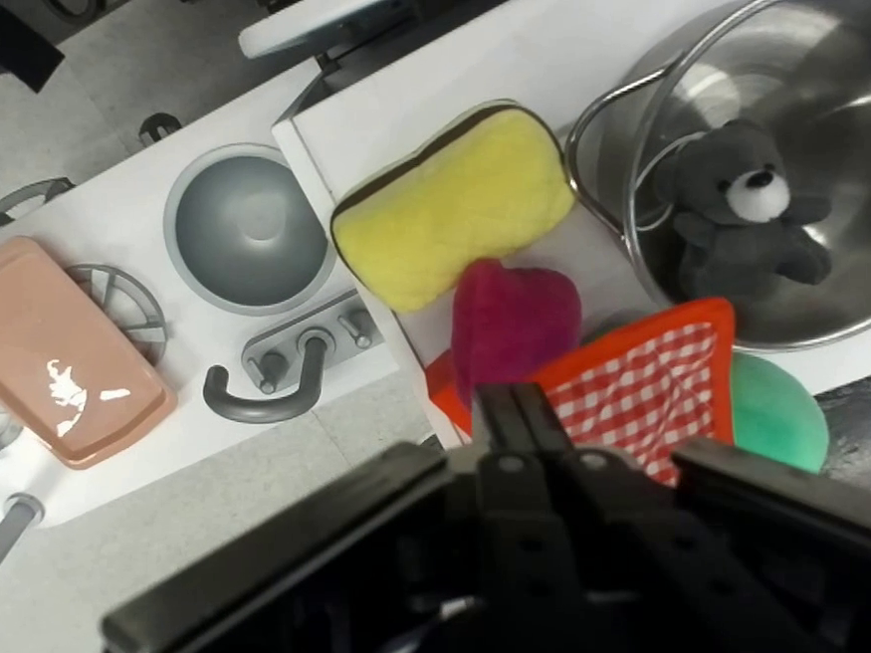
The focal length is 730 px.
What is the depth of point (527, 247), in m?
0.263
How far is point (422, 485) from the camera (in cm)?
11.7
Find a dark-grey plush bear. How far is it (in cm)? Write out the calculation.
Pixel: (746, 215)
Edges: (723, 126), (766, 287)
Apparent size = sqrt((766 - 723)**2 + (287 - 126)**2) = 167 px
Physical size ~ 6.2 cm
Depth = focal length * physical size / apparent size = 730 * 6.2 / 167 = 27.1 cm
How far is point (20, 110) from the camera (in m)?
1.107
